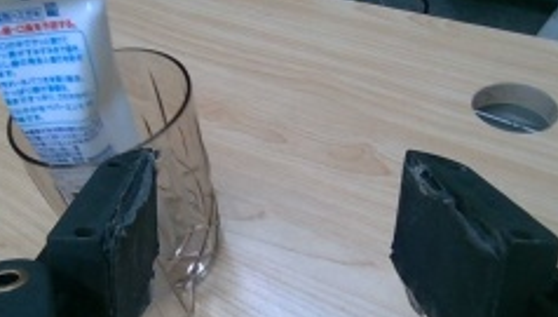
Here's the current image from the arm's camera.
- estimated depth of the surface at (94, 160): 19cm
- estimated depth of the surface at (545, 261): 7cm
- estimated depth of the surface at (228, 125): 34cm
- estimated depth of the surface at (188, 186): 21cm
- estimated depth of the surface at (456, 287): 8cm
- estimated depth of the surface at (531, 132): 32cm
- depth to the surface at (212, 57): 40cm
